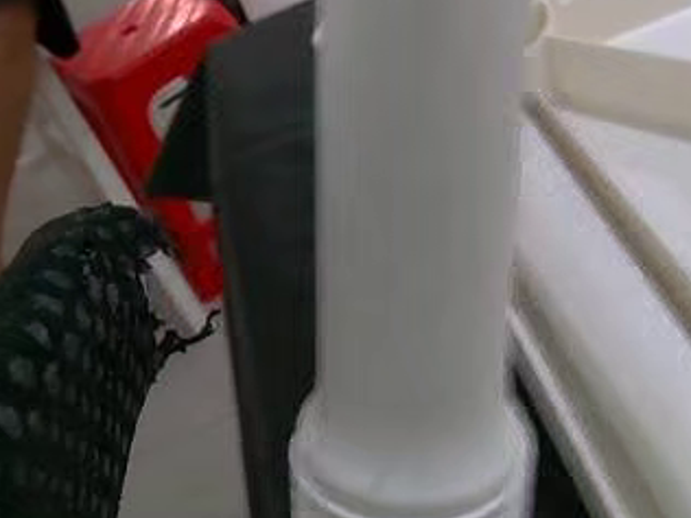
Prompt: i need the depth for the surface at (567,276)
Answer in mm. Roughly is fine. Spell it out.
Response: Two hundred seventy-one millimetres.

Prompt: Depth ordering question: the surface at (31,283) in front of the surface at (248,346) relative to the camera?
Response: Yes.

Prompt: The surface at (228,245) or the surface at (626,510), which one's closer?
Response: The surface at (626,510).

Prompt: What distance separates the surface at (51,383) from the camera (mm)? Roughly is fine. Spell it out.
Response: Seventy-three millimetres.

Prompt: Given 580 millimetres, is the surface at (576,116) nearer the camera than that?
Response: Yes.

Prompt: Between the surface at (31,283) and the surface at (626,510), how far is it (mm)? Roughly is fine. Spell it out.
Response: One hundred sixty-eight millimetres.

